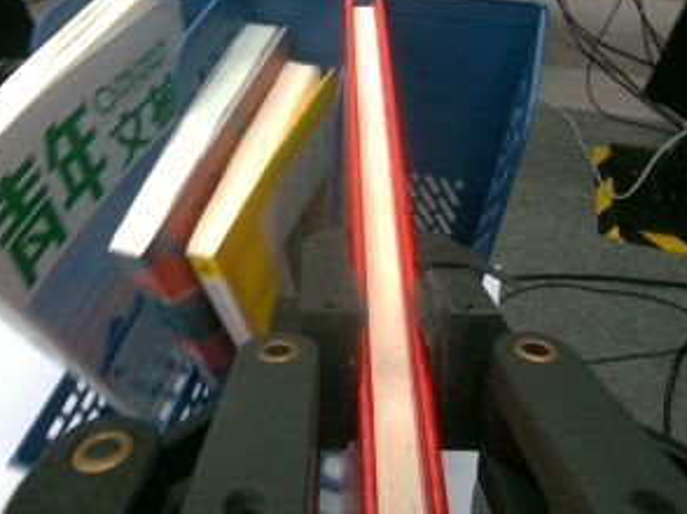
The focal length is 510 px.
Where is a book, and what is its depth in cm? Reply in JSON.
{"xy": [265, 211], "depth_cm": 27.1}
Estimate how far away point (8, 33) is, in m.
1.39
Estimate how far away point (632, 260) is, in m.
1.23
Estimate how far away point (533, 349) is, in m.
0.07
